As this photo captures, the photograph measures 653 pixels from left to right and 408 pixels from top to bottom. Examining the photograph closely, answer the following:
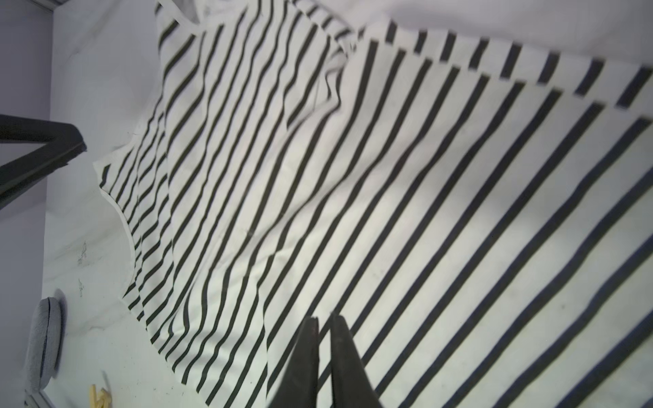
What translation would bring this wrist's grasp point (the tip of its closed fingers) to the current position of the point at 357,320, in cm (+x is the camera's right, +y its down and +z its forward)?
(2.8, 3.8, 8.3)

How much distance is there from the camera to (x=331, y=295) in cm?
18.7

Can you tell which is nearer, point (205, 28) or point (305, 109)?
point (305, 109)

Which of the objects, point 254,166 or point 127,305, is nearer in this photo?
point 254,166

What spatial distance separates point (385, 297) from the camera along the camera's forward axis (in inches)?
6.63

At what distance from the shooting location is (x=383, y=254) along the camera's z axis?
16.9 centimetres

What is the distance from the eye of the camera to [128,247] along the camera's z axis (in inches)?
12.54

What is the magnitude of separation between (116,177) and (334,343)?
0.403 metres

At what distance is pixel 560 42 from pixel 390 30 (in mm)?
97

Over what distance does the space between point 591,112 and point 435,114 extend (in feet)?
0.247

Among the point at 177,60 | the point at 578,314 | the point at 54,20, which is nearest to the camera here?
the point at 578,314

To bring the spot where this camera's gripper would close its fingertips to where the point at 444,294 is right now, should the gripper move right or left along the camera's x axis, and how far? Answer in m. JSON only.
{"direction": "right", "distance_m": 0.082}

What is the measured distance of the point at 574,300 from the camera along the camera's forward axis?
0.410 feet

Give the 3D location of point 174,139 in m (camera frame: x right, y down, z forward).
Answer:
(-0.178, -0.065, 0.274)

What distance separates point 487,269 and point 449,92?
0.108 m

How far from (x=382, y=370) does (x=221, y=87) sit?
0.922 feet

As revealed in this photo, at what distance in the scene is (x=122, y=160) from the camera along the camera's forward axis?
0.325m

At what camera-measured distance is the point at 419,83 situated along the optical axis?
15.8 cm

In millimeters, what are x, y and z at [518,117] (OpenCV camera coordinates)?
(115, -44, 135)

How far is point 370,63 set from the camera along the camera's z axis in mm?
172

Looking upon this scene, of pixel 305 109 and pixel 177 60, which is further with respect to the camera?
pixel 177 60

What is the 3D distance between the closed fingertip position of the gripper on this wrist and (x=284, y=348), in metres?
0.140

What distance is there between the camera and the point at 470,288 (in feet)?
0.477

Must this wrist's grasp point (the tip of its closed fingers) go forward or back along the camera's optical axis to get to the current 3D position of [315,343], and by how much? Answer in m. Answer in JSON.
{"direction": "back", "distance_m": 0.017}

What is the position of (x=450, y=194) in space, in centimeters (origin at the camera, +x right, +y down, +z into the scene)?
(8.3, -0.2, 15.0)

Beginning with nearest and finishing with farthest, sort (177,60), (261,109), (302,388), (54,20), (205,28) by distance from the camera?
1. (302,388)
2. (261,109)
3. (205,28)
4. (177,60)
5. (54,20)

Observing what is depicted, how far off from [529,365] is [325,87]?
21.9cm
